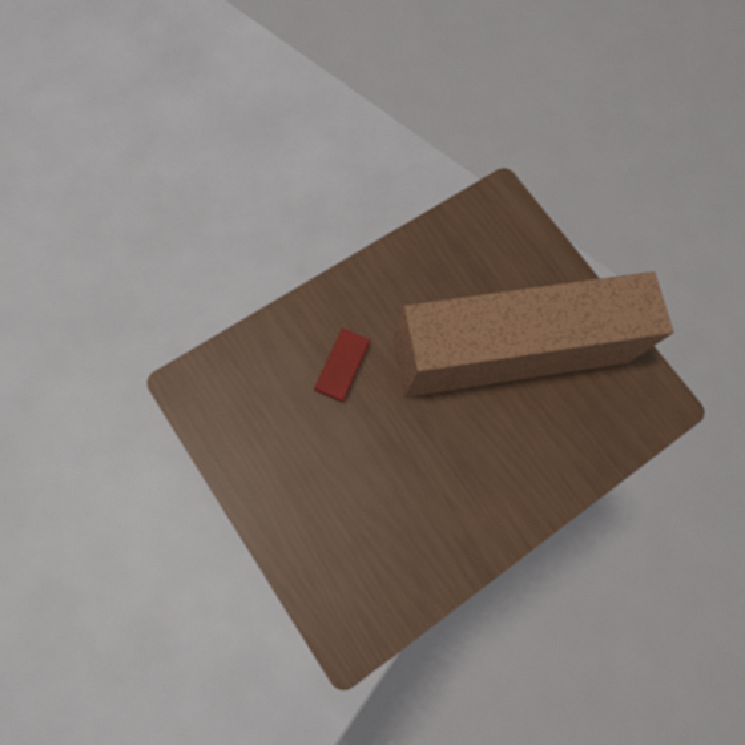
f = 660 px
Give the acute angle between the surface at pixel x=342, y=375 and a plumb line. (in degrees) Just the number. 90
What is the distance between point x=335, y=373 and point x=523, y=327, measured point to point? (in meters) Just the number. 0.135
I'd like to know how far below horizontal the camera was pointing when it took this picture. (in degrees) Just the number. 73
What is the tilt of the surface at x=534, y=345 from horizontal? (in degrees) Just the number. 2
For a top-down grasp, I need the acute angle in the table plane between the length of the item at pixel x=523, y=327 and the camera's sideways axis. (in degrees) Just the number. 10
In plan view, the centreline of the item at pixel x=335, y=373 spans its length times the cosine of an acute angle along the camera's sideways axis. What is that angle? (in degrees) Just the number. 67
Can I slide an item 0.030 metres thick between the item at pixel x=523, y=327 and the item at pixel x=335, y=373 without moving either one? no
